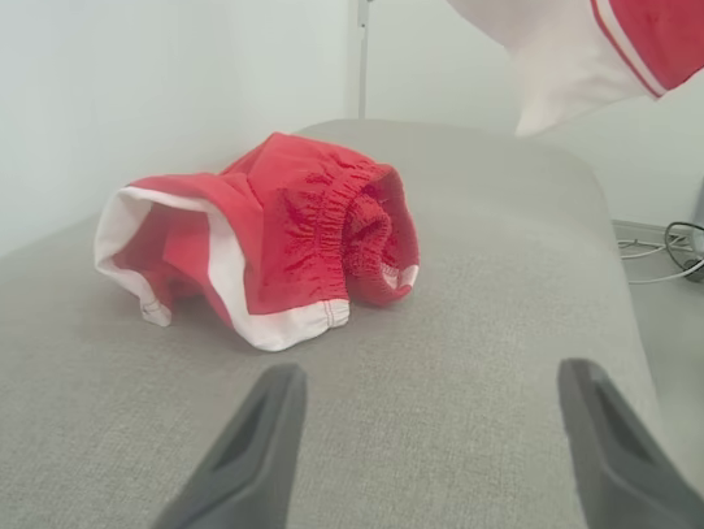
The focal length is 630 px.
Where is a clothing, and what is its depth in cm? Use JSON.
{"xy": [277, 238], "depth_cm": 36.2}
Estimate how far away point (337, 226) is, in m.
0.37
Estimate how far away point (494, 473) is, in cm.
31.4
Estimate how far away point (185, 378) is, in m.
0.35
